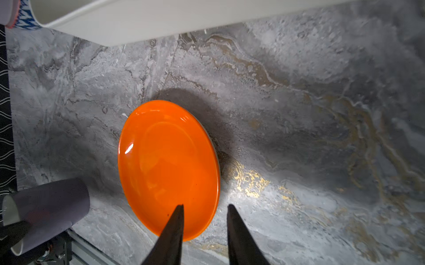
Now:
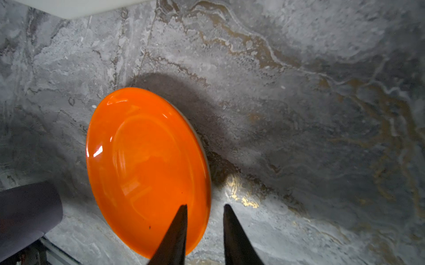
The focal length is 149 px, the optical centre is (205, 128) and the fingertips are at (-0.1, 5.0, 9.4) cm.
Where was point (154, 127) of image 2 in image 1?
[174, 131]
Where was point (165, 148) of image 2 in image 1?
[183, 148]
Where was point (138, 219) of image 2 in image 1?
[158, 208]
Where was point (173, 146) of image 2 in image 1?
[190, 146]
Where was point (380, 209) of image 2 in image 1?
[354, 196]
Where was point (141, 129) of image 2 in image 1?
[164, 133]
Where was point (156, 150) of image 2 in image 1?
[176, 149]
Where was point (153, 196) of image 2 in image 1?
[171, 188]
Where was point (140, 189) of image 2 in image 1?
[161, 182]
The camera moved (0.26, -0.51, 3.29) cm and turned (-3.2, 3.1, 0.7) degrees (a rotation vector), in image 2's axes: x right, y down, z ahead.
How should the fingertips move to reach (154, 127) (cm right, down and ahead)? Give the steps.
In image 1: (174, 131)
Lens distortion: small, but non-square pixels can throw off triangulation
Depth by eye: about 14.0 cm
Right of the camera = (x - centre x) * depth / focal length = (154 - 205) * 14.0 / 149 = -4.8 cm
Down from the camera = (y - centre y) * depth / focal length = (127 - 128) * 14.0 / 149 = -0.1 cm
From the fingertips = (right, down, depth) - fingertips = (-4.8, -0.1, 14.0) - (-0.1, 5.0, 9.4) = (-4.7, -5.1, 4.6) cm
Would the fingertips close on that exact spot? no
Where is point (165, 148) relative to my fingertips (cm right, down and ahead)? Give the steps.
In image 1: (183, 148)
Lens distortion: small
With the camera's turn undone = (183, 148) rotated by (3.2, -3.1, -0.7) degrees = (175, 140)
Disparity in x = 175 - 165 = 10 px
Pixels from centre = 175 - 205 = -30 px
Depth = (focal length * move right - pixels from centre * move ahead) / disparity = (149 * 0.26 - (-30) * 3.29) / 10 = (38.74 - (-98.7)) / 10 = 137.44 / 10 = 13.7 cm
Right of the camera = (x - centre x) * depth / focal length = (165 - 205) * 13.7 / 149 = -3.7 cm
Down from the camera = (y - centre y) * depth / focal length = (148 - 128) * 13.7 / 149 = 1.8 cm
From the fingertips = (right, down, depth) - fingertips = (-3.7, 1.8, 13.7) - (-0.1, 5.0, 9.4) = (-3.6, -3.2, 4.3) cm
Would the fingertips close on that exact spot? no
